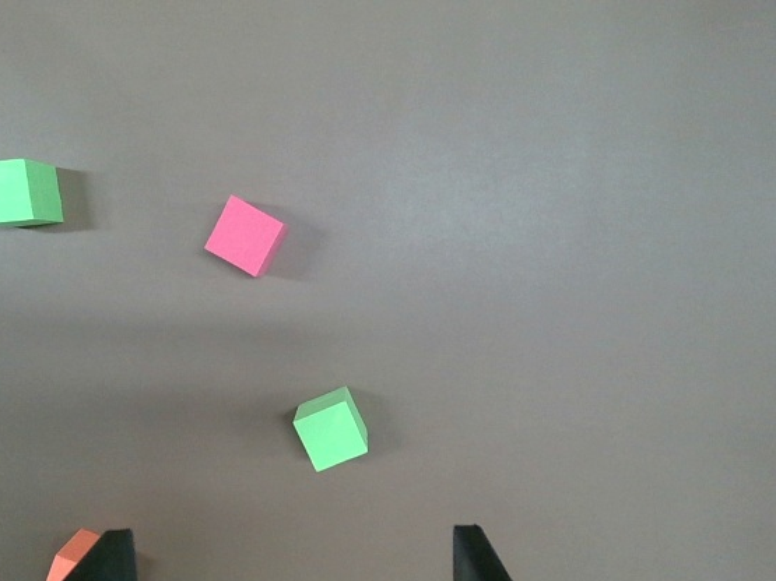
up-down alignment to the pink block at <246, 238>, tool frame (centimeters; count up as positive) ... 11.4
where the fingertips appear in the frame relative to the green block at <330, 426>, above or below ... below
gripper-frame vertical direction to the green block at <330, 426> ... down
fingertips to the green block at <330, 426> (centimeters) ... 38.6
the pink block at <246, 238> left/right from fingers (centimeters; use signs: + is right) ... -7.0
